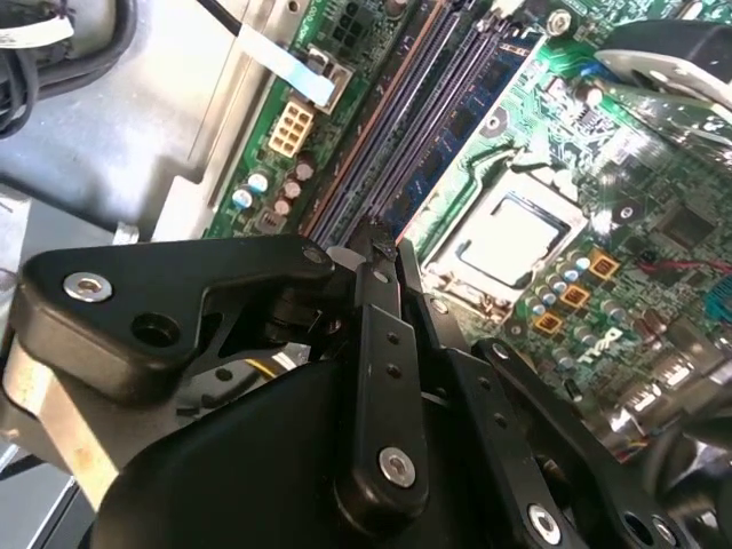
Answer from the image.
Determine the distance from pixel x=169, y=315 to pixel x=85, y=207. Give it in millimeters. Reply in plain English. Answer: I get 177 mm.
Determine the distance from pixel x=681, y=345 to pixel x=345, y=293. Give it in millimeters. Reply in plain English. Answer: I get 208 mm.
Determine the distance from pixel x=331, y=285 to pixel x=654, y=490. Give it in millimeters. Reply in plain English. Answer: I get 178 mm.
